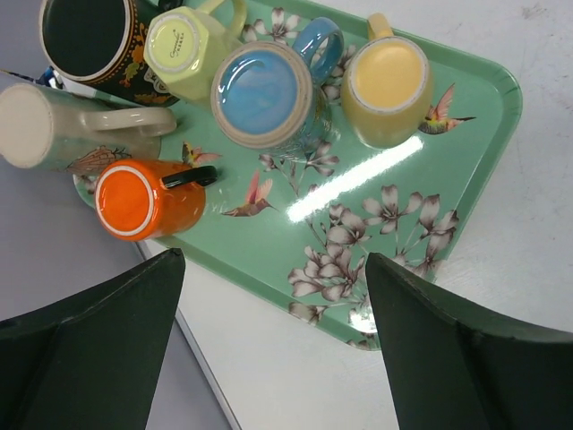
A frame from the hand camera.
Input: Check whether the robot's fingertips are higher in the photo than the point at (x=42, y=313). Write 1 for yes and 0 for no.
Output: 1
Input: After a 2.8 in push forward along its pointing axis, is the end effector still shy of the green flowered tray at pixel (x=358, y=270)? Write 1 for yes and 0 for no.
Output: 1
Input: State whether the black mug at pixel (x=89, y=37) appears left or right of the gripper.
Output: Left
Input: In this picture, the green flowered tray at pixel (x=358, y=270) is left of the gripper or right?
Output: Right
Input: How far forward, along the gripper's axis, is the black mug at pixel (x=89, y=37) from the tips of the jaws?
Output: 9.4 in
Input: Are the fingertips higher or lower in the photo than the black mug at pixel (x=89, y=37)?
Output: Lower
